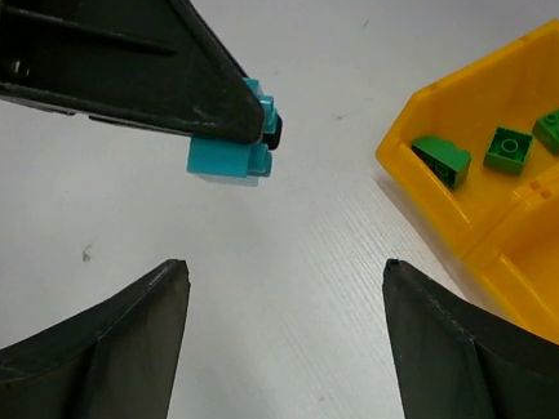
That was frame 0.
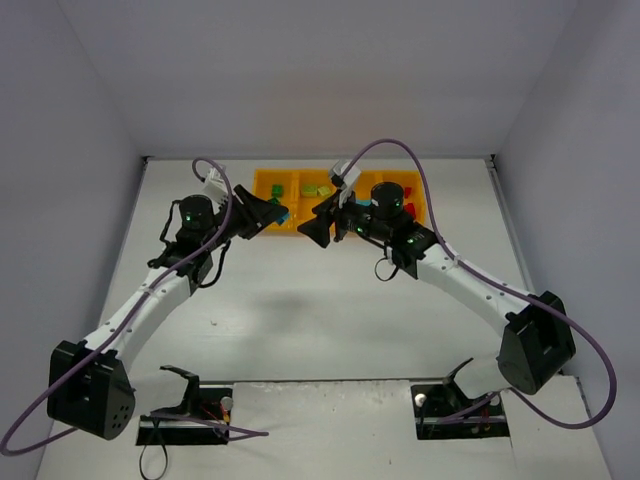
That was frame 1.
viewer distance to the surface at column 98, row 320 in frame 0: 3.9 inches
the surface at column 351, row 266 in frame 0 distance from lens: 16.5 inches
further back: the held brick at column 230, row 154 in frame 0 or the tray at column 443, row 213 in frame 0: the tray
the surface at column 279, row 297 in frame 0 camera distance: 16.4 inches
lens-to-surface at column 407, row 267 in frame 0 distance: 5.3 inches
